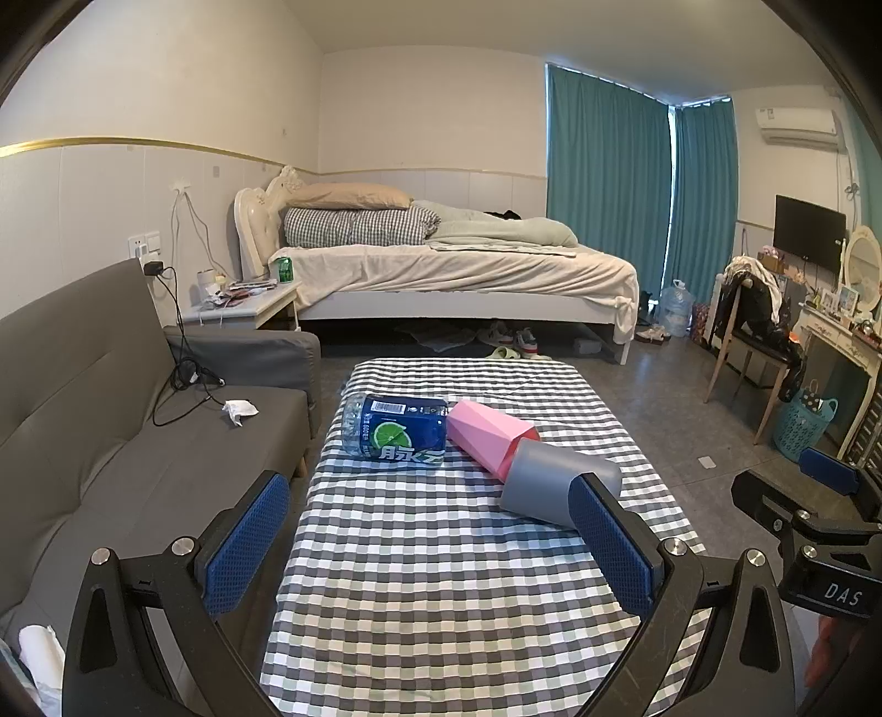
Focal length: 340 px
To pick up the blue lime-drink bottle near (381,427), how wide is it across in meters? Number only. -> 0.069
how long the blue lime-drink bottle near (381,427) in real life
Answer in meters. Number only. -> 0.108
